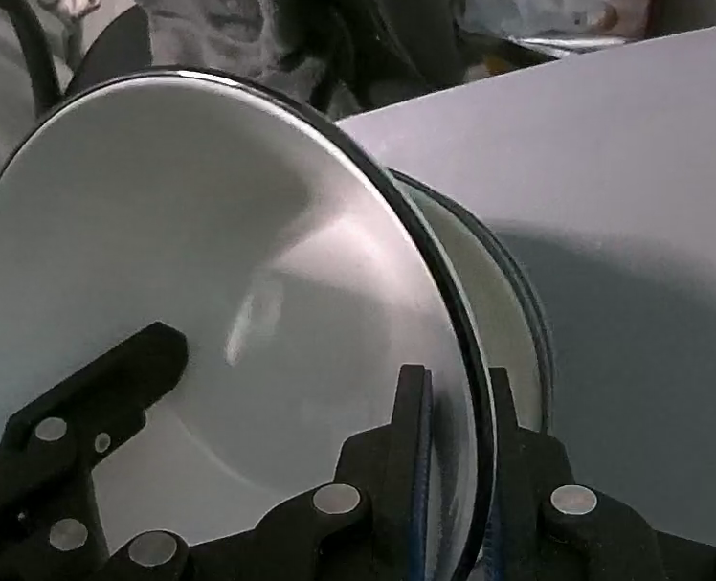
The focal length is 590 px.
(1) Give an estimate of the distance between pixel (205,552) and pixel (85,98).
A: 8 centimetres
B: 14 centimetres
C: 5 centimetres
Solution: A
(2) At what distance from the camera does pixel (695,6) appear?
A: 26 centimetres
B: 51 centimetres
Solution: B
(3) What's the z-distance of pixel (205,552) from the camera?
A: 3 centimetres
B: 2 centimetres
C: 5 centimetres
D: 8 centimetres
Solution: D
(4) depth of pixel (109,397)
A: 22 centimetres
B: 12 centimetres
Solution: B
(5) Report the depth value at pixel (524,232).
A: 19 centimetres
B: 13 centimetres
Solution: A
(6) Guess how far pixel (4,352) is from the lens.
A: 50 centimetres
B: 98 centimetres
C: 25 centimetres
D: 13 centimetres
Solution: D
(7) What distance separates pixel (109,397) from pixel (4,352)?
A: 2 centimetres
B: 3 centimetres
Solution: B
